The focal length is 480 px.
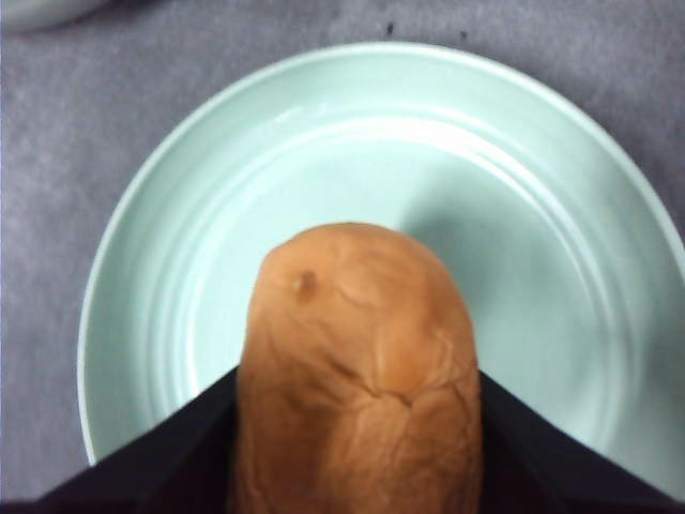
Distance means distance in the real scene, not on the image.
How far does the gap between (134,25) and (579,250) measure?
0.207 m

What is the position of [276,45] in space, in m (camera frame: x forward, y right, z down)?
(0.199, -0.031, -0.086)

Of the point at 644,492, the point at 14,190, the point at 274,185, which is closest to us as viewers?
the point at 644,492

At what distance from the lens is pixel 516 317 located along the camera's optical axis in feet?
0.516

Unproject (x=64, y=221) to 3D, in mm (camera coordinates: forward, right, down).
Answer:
(216, -128, -15)

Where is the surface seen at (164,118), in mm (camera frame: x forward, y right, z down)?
(209, -80, -59)

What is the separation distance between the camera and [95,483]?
0.229 feet

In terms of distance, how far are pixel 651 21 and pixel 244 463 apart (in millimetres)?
184

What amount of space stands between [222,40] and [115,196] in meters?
0.081

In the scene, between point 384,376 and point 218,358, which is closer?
point 384,376

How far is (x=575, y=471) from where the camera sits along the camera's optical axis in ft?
0.239

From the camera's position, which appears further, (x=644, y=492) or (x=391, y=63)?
(x=391, y=63)

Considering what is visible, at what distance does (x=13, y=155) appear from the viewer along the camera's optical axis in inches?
8.97

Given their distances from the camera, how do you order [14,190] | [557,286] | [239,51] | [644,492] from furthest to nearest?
[14,190], [239,51], [557,286], [644,492]

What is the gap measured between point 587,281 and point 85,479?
14.0 cm

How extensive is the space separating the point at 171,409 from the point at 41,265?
9.4 cm

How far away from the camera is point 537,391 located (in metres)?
0.154

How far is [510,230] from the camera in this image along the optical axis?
0.160m

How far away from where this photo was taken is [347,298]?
87 mm

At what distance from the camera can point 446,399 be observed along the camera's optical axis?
0.083 m

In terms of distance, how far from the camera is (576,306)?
0.152m

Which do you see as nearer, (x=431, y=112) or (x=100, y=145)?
(x=431, y=112)
